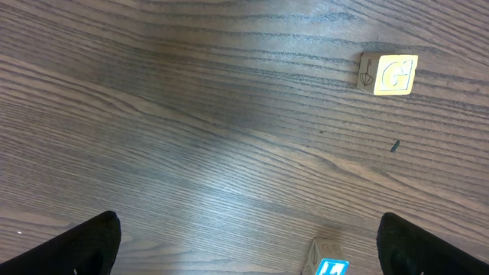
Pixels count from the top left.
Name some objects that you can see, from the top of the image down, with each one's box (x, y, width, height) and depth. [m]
wooden letter block: [357, 53, 61, 42]; 0.188 m
wooden letter block: [302, 238, 47, 37]; 0.266 m

